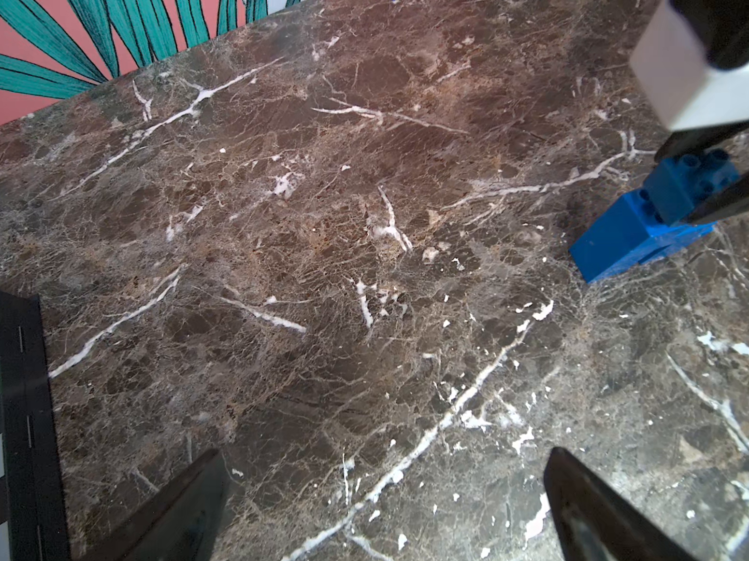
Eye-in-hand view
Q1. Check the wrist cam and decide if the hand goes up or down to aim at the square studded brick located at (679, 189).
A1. Up.

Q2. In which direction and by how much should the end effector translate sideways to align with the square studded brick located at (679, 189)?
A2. 15.6 cm right, more or less.

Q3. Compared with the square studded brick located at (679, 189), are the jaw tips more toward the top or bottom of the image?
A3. The jaw tips are nearer the bottom of the image than the square studded brick located at (679, 189).

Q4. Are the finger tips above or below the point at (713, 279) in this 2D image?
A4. In the 2D image, the finger tips are below the point at (713, 279).

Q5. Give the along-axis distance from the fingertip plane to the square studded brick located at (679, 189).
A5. About 11.1 cm along the axis.

